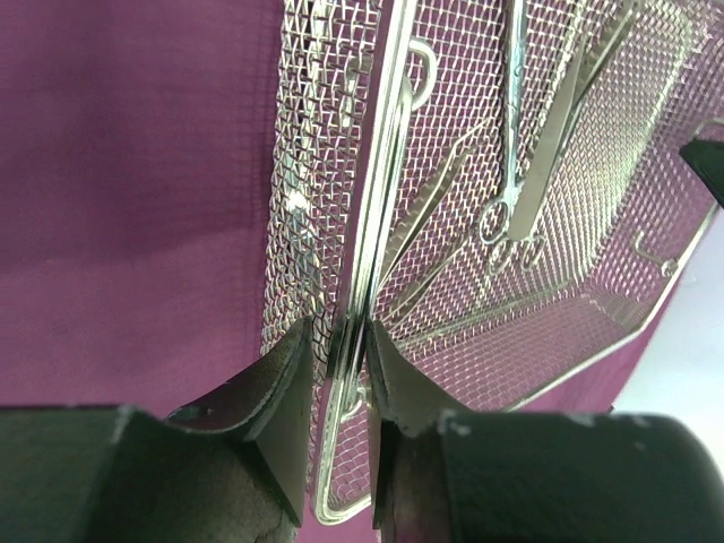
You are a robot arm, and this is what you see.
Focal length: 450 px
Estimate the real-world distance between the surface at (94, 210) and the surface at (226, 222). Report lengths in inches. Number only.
1.7
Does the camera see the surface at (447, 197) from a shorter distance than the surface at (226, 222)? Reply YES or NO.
NO.
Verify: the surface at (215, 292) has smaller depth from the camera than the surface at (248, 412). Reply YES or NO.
NO.
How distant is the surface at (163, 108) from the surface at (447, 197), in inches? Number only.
5.5
